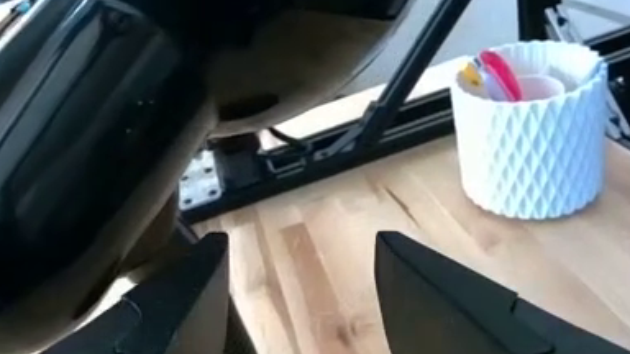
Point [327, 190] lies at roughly 0.591m from the camera.
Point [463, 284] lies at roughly 0.083m from the camera.
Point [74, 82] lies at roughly 0.088m from the camera.
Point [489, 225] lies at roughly 0.493m from the camera.
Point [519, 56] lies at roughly 0.499m from the camera.
